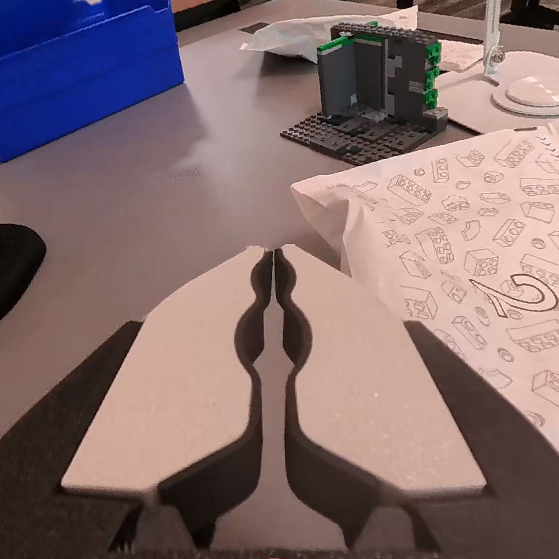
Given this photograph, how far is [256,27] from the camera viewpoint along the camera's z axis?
77.5 centimetres

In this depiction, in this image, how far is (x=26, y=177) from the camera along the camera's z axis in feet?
1.568

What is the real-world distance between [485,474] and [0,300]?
33.3 cm

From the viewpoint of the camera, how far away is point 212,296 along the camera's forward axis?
0.341 ft

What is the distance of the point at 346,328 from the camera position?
3.72 inches

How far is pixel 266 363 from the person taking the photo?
247 millimetres

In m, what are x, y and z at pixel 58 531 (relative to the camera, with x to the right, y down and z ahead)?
(-0.029, 0.033, 0.058)

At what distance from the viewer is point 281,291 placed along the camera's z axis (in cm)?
11.9

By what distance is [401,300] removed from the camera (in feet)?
0.635

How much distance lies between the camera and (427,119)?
40.0cm

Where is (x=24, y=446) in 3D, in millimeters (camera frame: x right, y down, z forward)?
(-40, 26, 69)

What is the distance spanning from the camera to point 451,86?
0.460m

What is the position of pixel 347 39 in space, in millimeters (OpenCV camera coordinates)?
(64, -224, 412)
